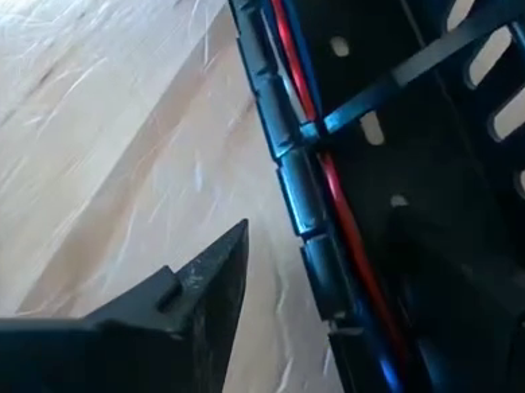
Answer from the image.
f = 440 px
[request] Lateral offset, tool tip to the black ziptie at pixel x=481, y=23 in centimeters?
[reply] 2.7 cm right
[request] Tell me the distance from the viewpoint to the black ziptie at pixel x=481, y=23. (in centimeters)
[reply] 8.0 cm
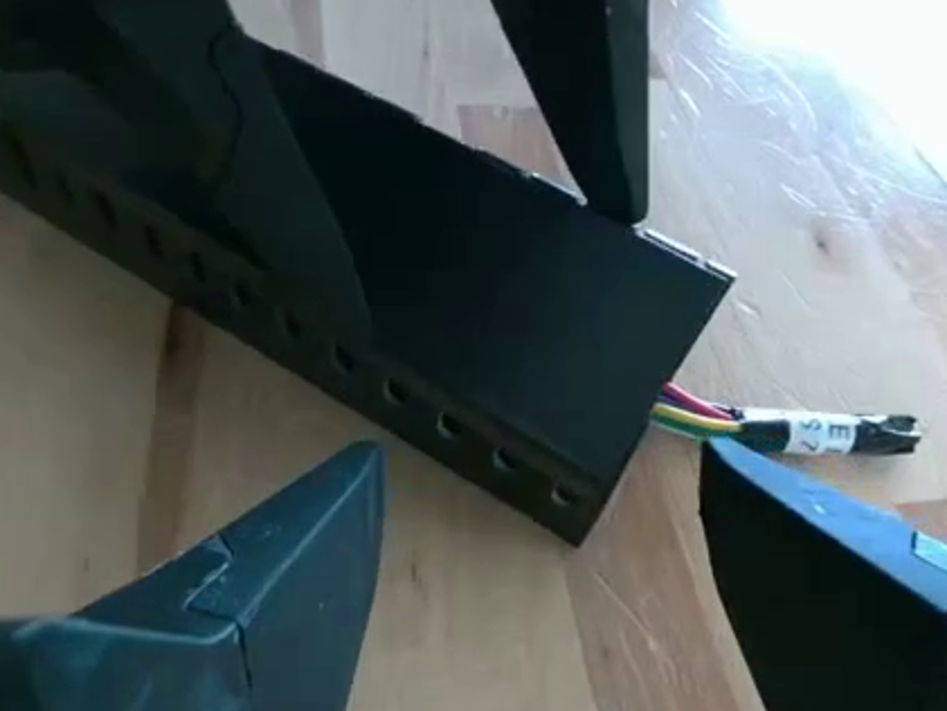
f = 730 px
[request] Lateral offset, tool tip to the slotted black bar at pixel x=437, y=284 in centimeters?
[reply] 1.9 cm left
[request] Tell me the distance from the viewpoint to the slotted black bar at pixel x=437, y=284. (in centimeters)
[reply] 14.2 cm
